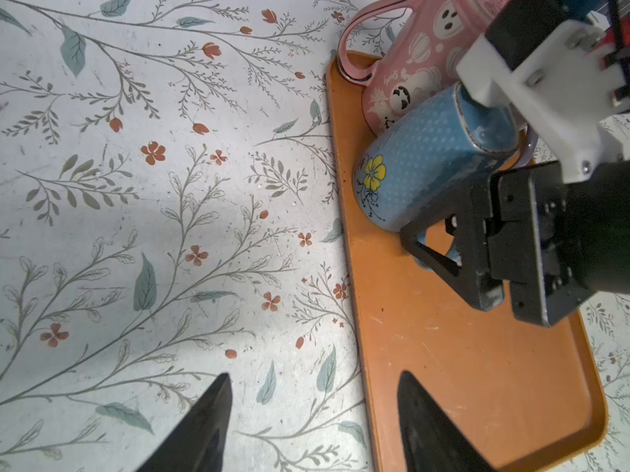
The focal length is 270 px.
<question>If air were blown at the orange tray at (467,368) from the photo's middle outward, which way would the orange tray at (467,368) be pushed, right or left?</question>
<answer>right</answer>
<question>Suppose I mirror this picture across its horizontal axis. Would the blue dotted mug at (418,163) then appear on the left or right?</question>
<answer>right</answer>
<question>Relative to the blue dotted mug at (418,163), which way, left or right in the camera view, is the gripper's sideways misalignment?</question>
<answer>left</answer>
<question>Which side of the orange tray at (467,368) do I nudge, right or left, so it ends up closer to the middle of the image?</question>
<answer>right</answer>
